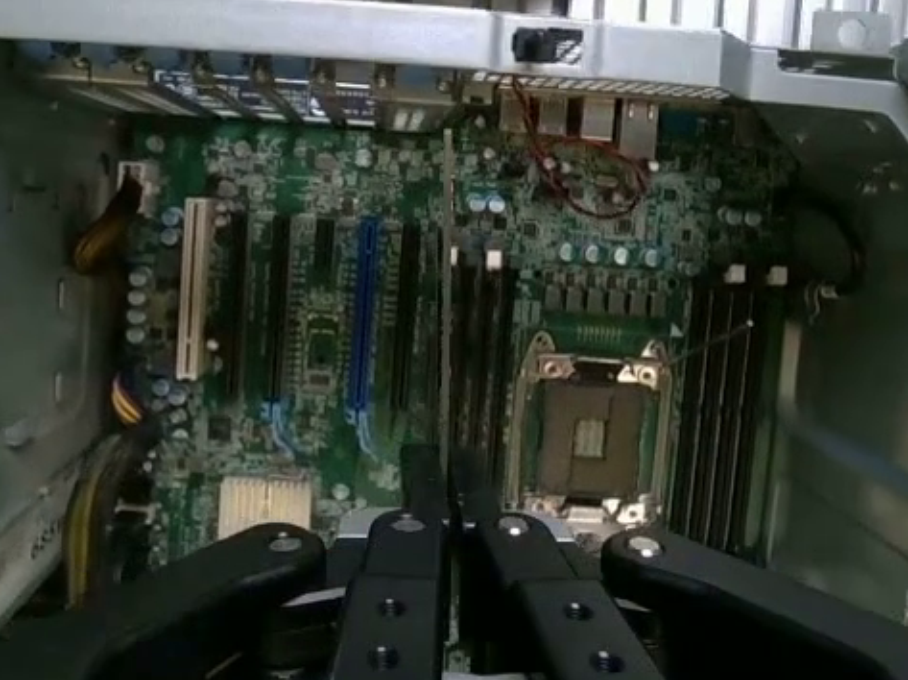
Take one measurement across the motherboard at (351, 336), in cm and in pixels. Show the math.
True size ~ 30.1 cm
Opposite edges: (125, 341), (743, 329)
Apparent size = sqrt((743 - 125)**2 + (341 - 329)**2) = 618 px
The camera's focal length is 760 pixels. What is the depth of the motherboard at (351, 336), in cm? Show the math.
Distance = focal length * true size / apparent size = 760 * 30.1 / 618 = 37.0 cm
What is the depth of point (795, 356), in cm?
36.5
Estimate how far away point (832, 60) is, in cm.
23.2
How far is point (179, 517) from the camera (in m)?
0.375
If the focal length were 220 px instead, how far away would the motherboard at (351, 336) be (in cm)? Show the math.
Distance = focal length * true size / apparent size = 220 * 30.1 / 618 = 10.7 cm
